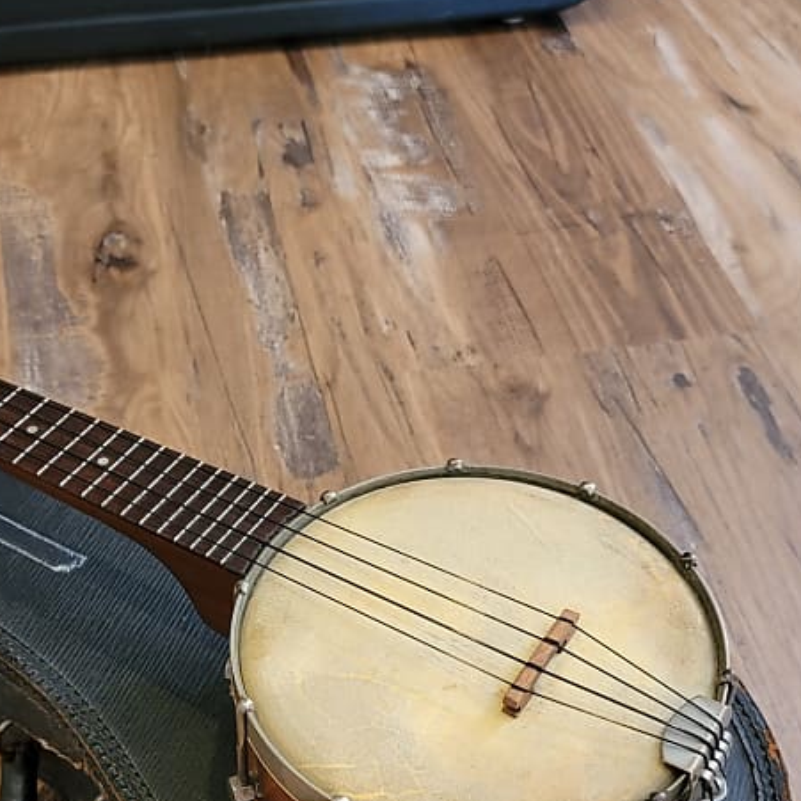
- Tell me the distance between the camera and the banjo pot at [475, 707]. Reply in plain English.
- Seen from the camera, the banjo pot at [475, 707] lies at a depth of 28.3 inches.
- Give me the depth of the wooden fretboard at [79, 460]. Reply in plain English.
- The z-distance from the camera to the wooden fretboard at [79, 460] is 32.6 inches.
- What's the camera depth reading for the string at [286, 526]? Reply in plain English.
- The string at [286, 526] is at a depth of 30.4 inches.
